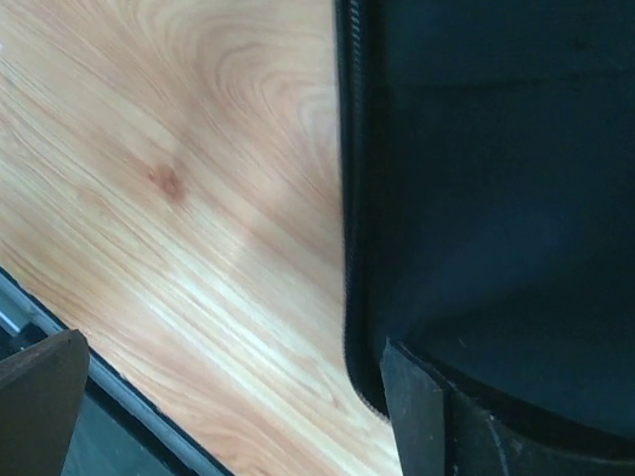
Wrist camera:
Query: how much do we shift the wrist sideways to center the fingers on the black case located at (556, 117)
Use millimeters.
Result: Right by 69 mm
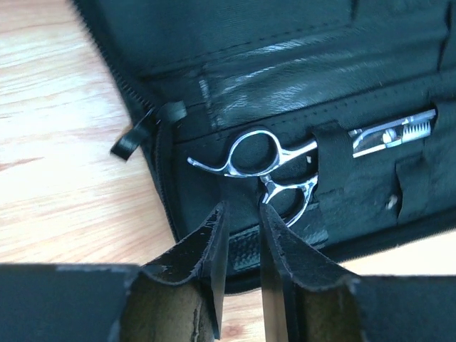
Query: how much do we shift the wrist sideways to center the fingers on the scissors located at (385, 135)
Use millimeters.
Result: Right by 73 mm
